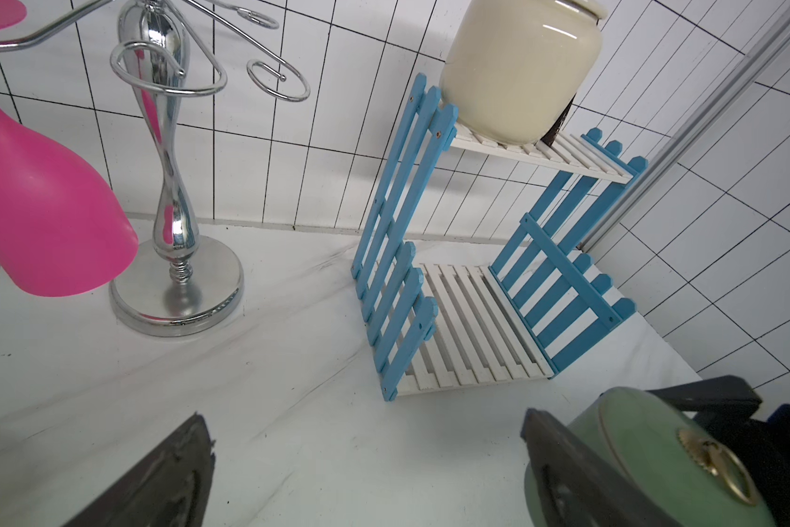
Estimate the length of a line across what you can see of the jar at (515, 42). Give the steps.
Real span: about 11.5 cm
Edge pixels: (463, 16), (585, 77)
Span in pixels = sqrt((585 - 463)^2 + (77 - 16)^2) = 136 px
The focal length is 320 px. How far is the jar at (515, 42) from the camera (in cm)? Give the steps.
Distance = focal length * real span / span in pixels = 320 * 11.5 / 136 = 27.1 cm
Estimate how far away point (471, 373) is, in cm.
44.2
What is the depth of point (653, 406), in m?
0.177
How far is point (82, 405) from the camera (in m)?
0.292
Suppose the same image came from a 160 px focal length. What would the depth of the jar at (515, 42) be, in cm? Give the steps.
Distance = focal length * real span / span in pixels = 160 * 11.5 / 136 = 13.5 cm
